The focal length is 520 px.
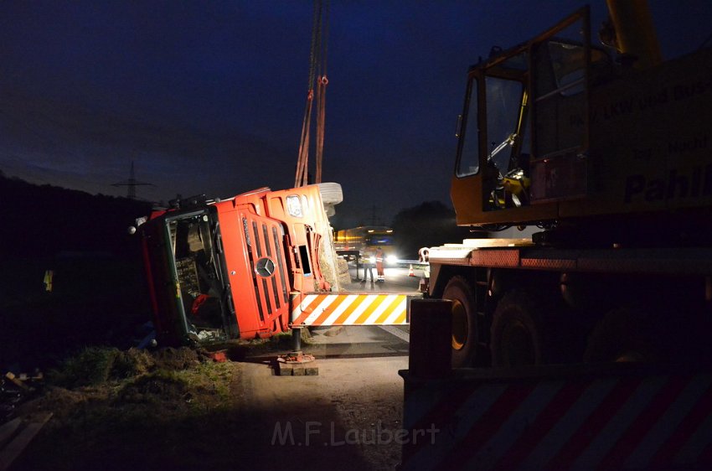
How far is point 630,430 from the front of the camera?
3.04 metres

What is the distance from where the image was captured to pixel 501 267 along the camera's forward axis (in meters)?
5.33

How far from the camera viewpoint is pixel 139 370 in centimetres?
671

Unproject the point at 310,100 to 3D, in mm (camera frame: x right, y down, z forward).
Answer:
(-1018, -3016, 11594)

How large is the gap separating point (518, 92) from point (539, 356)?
2907 millimetres

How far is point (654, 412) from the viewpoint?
303 centimetres

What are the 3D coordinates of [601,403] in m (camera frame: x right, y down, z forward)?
(1.38, 0.94, 2.92)

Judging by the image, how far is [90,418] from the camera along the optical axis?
4805mm

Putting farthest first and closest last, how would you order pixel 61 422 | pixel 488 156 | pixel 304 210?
pixel 304 210 > pixel 488 156 > pixel 61 422

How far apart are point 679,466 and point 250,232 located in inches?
230

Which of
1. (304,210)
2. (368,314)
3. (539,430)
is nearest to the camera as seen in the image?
(539,430)

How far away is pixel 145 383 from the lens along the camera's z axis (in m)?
5.72

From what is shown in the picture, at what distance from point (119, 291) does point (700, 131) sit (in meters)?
22.9

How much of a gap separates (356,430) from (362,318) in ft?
8.45

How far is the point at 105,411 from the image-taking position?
4992 mm

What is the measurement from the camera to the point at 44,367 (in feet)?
29.1

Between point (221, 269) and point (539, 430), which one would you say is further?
point (221, 269)

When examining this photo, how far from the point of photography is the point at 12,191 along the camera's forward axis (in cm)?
6059

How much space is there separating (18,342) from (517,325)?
1152 cm

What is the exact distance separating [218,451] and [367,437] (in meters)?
1.28

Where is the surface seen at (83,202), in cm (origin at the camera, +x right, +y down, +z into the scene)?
(-3461, -420, 6600)

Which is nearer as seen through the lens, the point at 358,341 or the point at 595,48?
the point at 595,48
